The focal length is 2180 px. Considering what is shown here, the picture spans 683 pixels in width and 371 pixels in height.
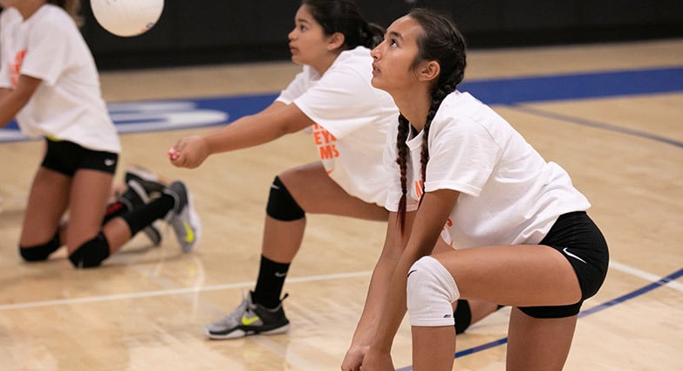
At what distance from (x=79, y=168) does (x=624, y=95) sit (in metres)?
9.41

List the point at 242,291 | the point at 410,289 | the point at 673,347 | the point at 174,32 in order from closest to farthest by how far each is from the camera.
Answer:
the point at 410,289
the point at 673,347
the point at 242,291
the point at 174,32

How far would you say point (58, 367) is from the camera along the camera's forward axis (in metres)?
7.15

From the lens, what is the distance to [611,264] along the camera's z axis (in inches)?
360

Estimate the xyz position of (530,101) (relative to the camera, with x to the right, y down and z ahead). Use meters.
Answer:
(1.57, -0.70, 18.17)

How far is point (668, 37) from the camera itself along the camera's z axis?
1050 inches

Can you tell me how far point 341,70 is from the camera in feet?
23.9

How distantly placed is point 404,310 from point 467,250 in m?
0.25

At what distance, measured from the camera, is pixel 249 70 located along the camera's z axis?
22.6 meters

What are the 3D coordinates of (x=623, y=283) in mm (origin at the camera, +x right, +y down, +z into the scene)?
(1121, 389, 8687)

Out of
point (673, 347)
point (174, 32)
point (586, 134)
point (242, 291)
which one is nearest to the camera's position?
point (673, 347)

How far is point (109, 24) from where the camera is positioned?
7721 mm

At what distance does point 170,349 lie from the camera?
7.53 meters

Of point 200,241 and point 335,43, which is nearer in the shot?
point 335,43

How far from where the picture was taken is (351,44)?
7.64 m

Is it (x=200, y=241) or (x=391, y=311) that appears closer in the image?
(x=391, y=311)

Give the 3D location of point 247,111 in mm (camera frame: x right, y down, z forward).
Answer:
(-760, -598, 17628)

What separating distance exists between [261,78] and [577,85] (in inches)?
132

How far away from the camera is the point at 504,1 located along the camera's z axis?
25.0 metres

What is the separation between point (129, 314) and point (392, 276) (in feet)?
9.59

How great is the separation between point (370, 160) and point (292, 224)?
0.40 metres

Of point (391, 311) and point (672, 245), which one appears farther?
point (672, 245)

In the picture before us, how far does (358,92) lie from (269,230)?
0.77 m
